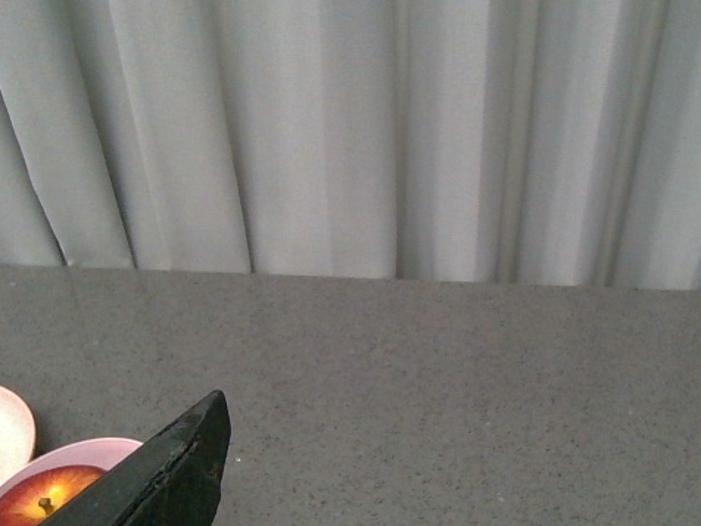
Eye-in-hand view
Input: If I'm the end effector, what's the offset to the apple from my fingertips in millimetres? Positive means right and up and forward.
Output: -241, -232, 168
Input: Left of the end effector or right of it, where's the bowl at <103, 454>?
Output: left
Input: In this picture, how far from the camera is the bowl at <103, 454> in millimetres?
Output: 409
